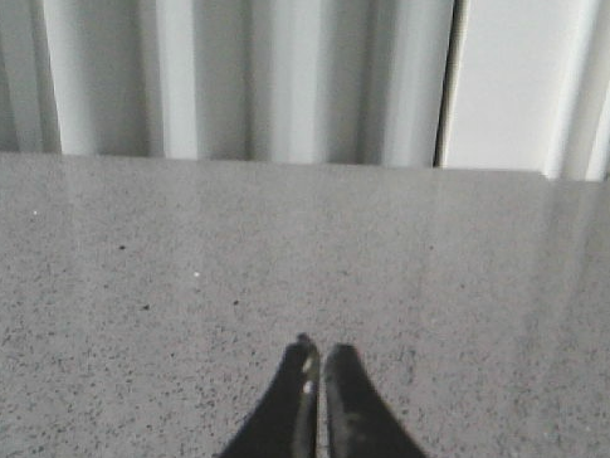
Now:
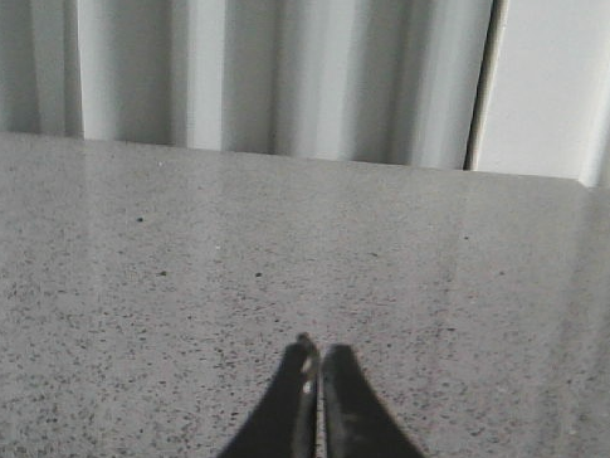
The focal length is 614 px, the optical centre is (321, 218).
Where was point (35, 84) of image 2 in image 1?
[11, 102]
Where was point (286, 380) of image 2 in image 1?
on the gripper
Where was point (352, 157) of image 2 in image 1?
[326, 160]
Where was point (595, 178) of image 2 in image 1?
[558, 170]
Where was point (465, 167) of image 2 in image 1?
[435, 164]
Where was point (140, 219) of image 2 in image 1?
[122, 246]
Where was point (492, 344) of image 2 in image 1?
[449, 364]
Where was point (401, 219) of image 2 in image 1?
[371, 229]
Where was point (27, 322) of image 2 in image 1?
[21, 370]
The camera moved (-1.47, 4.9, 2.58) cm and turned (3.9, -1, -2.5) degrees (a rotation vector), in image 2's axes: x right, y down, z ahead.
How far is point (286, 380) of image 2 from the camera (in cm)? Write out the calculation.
In image 1: it moves with the camera, so can't triangulate
Depth ≈ 9.6 cm
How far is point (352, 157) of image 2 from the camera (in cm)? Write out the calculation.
In image 1: (326, 160)
Lens distortion: small
With the camera's turn undone = (326, 160) rotated by (-3.9, 1, 2.5) degrees = (338, 202)
Disparity in y = 202 - 157 = 45 px
Pixels from centre = 202 - 218 = -16 px
Depth = (focal length · move down - pixels from centre · move ahead) / disparity = (614 · 4.9 - (-16) · 2.58) / 45 = (3008.6 - (-41.28)) / 45 = 3049.88 / 45 = 67.8 cm
